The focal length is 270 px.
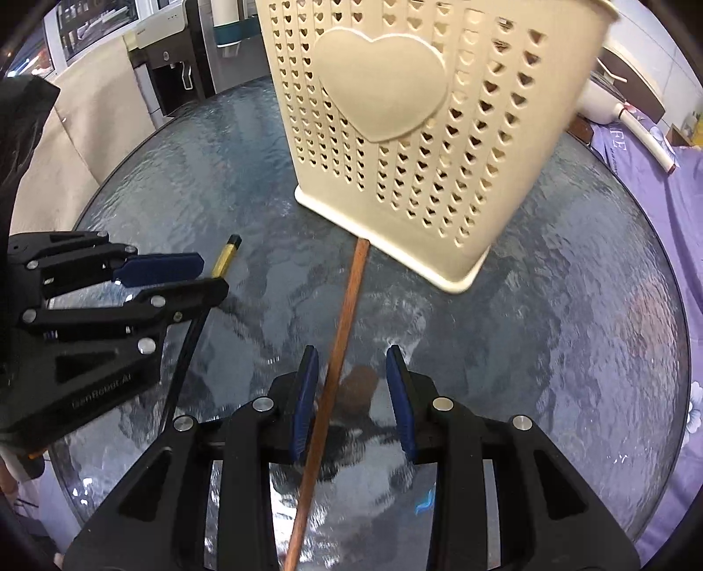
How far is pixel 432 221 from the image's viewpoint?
0.12m

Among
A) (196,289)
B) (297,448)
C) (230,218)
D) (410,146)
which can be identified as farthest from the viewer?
(230,218)

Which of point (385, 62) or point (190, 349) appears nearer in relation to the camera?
point (385, 62)

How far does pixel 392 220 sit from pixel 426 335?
0.209 feet

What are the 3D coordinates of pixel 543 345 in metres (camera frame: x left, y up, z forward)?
(-0.119, -0.038, 0.134)

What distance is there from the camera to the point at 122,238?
0.18 meters

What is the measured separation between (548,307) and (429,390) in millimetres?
121

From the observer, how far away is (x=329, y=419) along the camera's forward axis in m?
0.12

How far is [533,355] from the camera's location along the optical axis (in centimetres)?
13.1

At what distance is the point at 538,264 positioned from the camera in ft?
0.53

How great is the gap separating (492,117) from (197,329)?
17.3cm

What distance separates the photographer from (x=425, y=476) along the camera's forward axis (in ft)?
0.34

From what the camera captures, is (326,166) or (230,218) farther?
(230,218)

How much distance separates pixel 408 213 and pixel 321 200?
2.65 inches

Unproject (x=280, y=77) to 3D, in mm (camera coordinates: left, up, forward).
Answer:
(34, 100, 100)

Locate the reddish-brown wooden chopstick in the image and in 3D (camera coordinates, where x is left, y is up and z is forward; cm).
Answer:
(347, 303), at (0.2, -1.1, 14.9)

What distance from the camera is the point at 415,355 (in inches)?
5.30

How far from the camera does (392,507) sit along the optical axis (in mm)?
96
